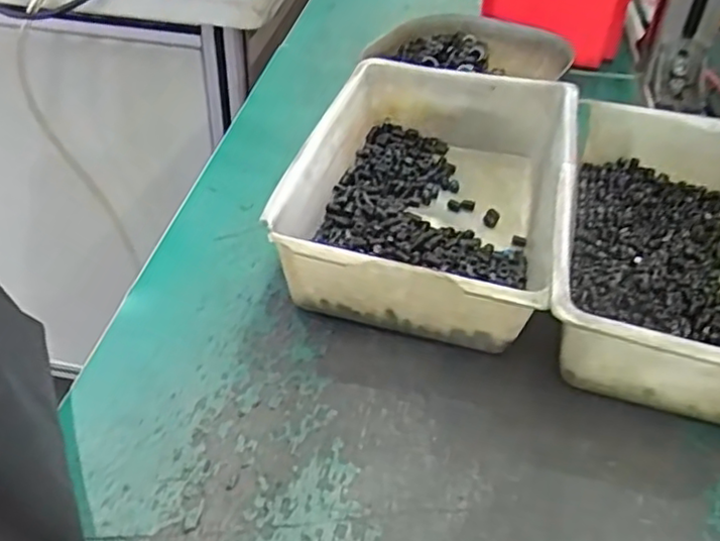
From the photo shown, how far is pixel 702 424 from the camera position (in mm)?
296

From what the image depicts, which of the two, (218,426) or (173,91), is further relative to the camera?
(173,91)

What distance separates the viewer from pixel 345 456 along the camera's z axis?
289 mm

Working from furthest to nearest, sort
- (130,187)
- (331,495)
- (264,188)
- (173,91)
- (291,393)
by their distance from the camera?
(130,187)
(173,91)
(264,188)
(291,393)
(331,495)

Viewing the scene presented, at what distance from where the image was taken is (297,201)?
35.2cm

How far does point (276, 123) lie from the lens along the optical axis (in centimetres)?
47.5

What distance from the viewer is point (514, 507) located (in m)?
0.27

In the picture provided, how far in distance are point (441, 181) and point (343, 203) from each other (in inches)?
3.10

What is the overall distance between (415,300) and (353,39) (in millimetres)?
399

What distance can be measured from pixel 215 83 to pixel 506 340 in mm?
528

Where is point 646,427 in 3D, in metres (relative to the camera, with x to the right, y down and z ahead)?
(0.125, 0.068, 0.298)

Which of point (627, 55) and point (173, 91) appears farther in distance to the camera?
point (173, 91)

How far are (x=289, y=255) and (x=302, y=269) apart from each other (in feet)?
0.04

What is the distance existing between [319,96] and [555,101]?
0.579ft

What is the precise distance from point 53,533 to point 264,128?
0.31 m

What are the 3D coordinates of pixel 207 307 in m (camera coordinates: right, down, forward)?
(-0.080, 0.019, 0.358)

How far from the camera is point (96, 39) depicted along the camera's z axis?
73.1cm

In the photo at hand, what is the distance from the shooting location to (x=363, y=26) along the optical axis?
2.219ft

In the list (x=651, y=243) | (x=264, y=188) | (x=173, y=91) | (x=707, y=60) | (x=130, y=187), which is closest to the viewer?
(x=651, y=243)

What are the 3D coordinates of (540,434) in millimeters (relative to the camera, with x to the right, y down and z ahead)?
(78, 71, 296)

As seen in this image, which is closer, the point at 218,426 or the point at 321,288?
the point at 218,426

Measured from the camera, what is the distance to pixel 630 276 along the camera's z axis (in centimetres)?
34.2

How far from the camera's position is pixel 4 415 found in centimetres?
22.6
